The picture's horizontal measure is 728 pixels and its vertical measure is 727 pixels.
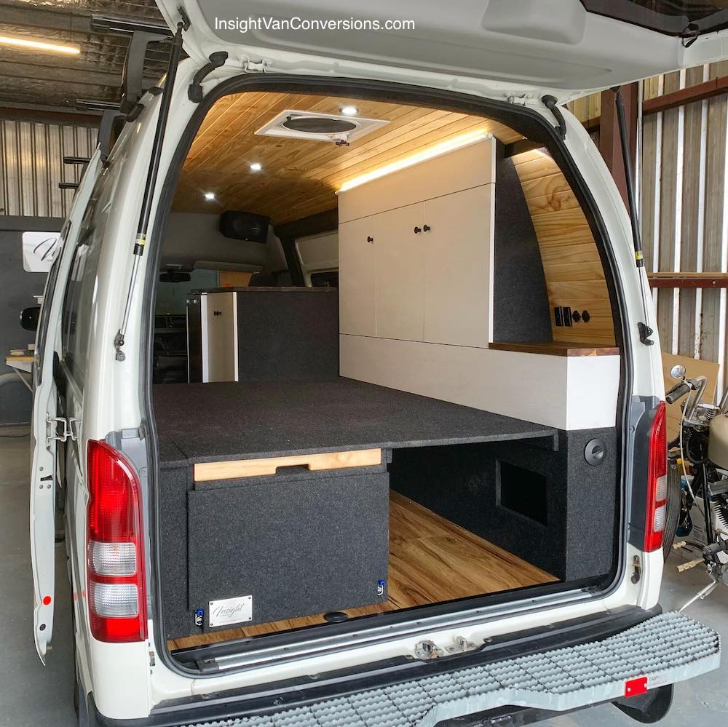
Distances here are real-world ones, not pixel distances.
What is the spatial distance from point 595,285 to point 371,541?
4.48 ft

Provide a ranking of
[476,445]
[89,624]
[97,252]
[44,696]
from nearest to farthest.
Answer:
[89,624] < [97,252] < [44,696] < [476,445]

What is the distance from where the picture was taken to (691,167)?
16.7 feet

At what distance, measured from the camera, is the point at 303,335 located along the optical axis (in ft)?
14.4

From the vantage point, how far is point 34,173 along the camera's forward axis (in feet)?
29.8

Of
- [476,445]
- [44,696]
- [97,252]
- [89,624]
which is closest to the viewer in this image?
[89,624]

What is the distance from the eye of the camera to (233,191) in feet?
14.6

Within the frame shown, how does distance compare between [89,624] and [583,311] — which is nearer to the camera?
[89,624]

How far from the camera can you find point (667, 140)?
5.29 meters

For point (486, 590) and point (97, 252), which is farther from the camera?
point (486, 590)

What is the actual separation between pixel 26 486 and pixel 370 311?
3.03 m

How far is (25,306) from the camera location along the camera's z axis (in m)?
7.28

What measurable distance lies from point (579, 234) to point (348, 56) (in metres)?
1.36

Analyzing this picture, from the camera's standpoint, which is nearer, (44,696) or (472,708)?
(472,708)

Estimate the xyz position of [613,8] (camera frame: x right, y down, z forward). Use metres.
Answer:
(0.55, -0.79, 1.49)

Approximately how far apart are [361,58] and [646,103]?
4587 millimetres

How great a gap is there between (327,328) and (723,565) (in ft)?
8.52

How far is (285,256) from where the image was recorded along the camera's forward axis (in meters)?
5.44

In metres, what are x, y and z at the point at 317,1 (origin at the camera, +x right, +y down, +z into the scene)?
(-0.09, -0.69, 1.28)

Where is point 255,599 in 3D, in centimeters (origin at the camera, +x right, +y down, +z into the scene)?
(-29, 62, 177)

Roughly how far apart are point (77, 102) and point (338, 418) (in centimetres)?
135

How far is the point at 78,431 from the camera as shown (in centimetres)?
157

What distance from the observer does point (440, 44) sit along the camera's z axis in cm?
148
